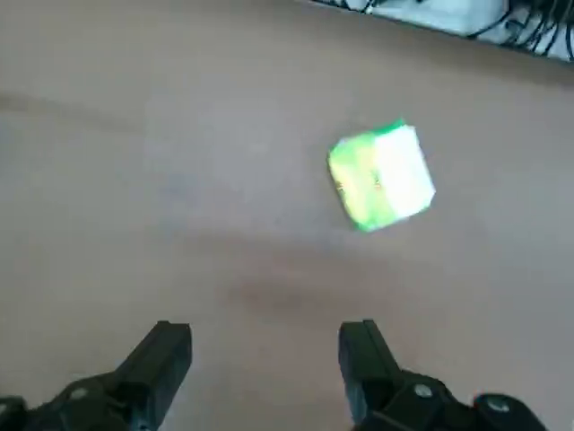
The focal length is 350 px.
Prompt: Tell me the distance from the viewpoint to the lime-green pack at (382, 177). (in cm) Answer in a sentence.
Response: The camera is 45.3 centimeters from the lime-green pack at (382, 177).

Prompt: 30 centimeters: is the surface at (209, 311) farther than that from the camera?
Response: Yes.

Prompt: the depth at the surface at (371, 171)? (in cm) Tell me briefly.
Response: Looks like 45.7 centimeters.

